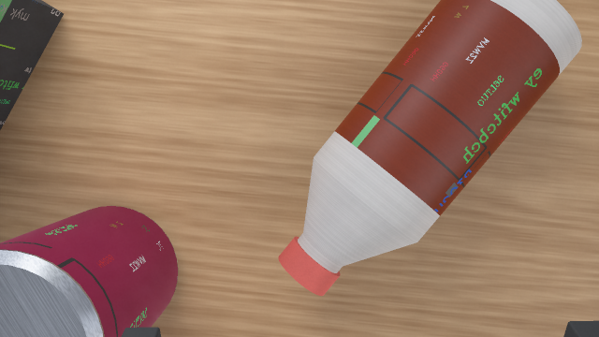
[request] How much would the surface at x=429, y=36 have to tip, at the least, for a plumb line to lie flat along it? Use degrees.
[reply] 32
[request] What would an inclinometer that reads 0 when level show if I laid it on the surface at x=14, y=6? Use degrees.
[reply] 90
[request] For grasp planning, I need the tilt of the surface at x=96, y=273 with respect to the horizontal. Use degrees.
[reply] 90
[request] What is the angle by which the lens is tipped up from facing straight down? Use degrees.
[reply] 5
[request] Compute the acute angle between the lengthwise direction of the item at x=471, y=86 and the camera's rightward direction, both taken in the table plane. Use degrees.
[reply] 51
